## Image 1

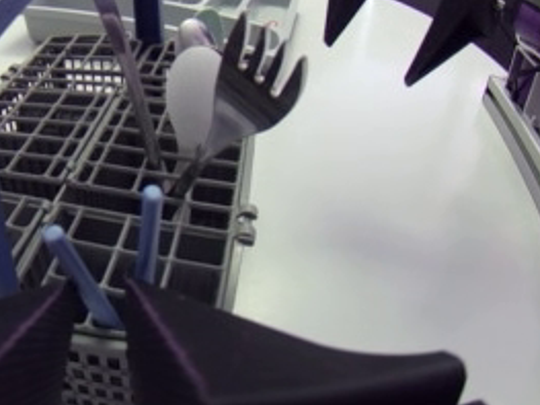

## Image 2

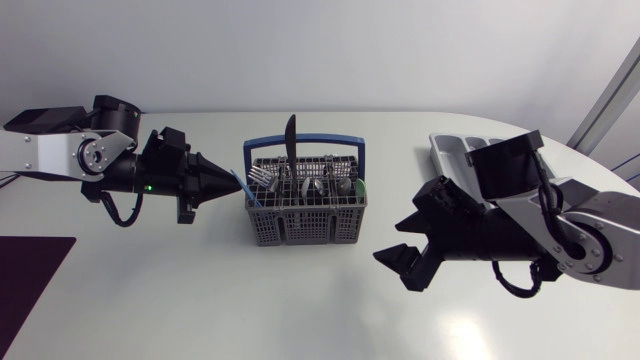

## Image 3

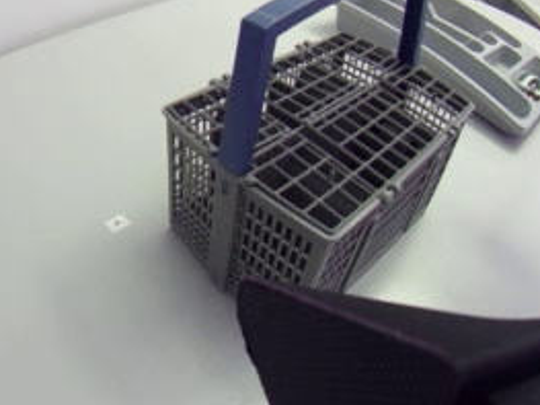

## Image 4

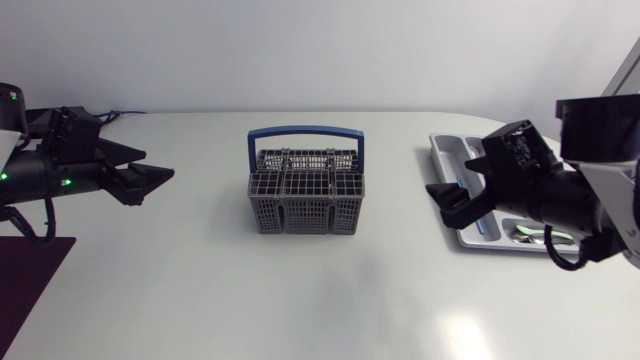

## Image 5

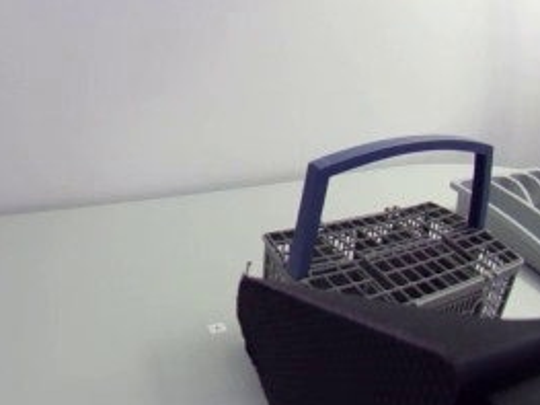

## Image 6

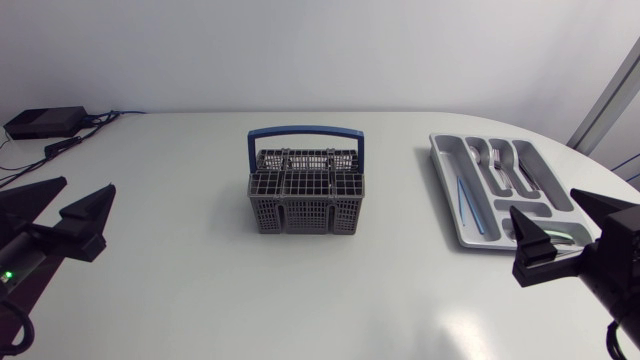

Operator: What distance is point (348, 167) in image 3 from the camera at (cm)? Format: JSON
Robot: {"estimate_cm": 28.9}
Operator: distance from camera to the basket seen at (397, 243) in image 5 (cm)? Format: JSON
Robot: {"estimate_cm": 42.0}
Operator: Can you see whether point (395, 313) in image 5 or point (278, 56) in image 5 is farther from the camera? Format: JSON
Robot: {"estimate": "point (278, 56) in image 5"}
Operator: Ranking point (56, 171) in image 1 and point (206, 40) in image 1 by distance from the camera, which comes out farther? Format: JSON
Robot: {"estimate": "point (206, 40) in image 1"}
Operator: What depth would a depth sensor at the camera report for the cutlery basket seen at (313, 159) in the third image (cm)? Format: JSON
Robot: {"estimate_cm": 28.9}
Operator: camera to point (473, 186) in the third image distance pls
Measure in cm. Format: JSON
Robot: {"estimate_cm": 48.4}
